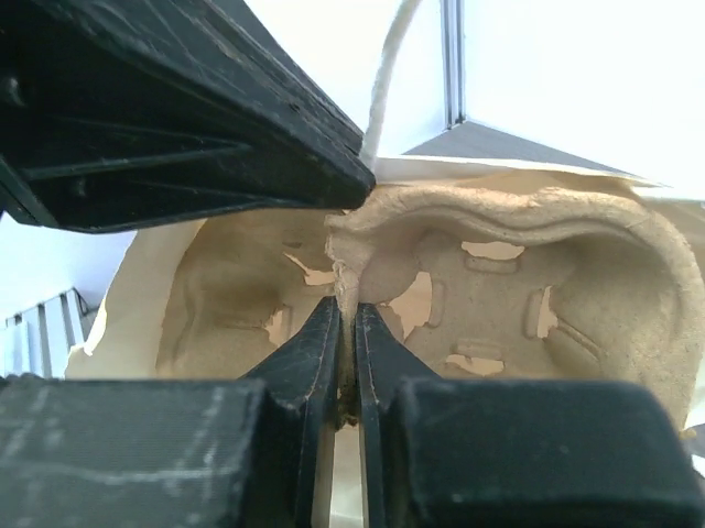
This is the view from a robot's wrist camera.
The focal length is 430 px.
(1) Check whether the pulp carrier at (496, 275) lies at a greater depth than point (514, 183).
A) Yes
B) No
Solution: A
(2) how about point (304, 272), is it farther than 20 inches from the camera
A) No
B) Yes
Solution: A
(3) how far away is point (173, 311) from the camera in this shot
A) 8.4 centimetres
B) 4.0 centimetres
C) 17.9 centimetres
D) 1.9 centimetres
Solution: C
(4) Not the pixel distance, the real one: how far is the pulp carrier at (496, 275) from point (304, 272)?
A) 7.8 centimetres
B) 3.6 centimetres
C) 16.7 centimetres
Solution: A
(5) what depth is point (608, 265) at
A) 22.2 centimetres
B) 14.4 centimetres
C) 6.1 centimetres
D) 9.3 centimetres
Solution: B
